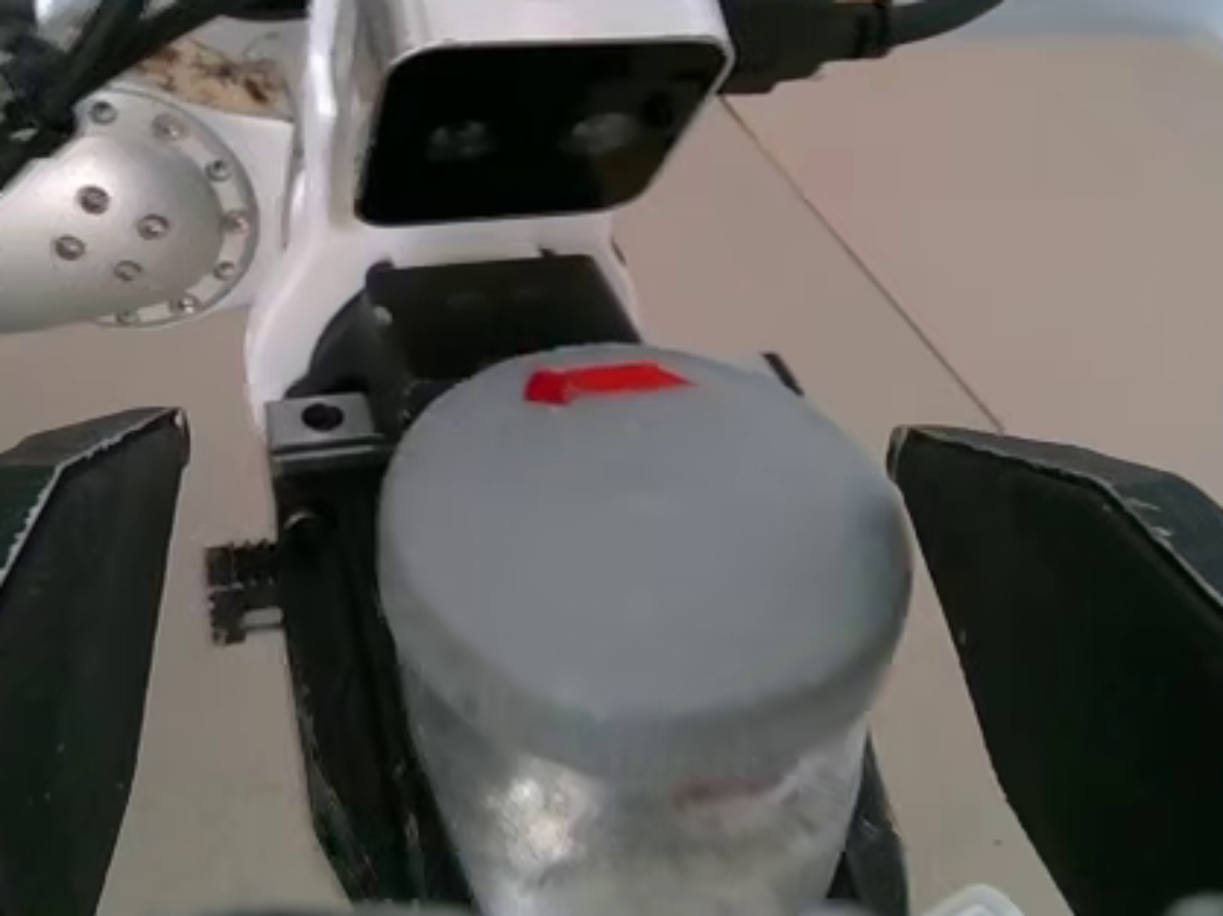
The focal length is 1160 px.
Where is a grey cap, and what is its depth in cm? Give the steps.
Location: (650, 577)
Edges: (381, 561), (908, 561)
Size in pixels = 908 - 381 = 527 px
True size ≈ 4.3 cm
Depth = focal length × true size / size in pixels = 1160 × 4.3 / 527 = 9.5 cm
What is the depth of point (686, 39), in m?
0.125
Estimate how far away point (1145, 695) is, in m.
0.070
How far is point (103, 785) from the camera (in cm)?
7.7
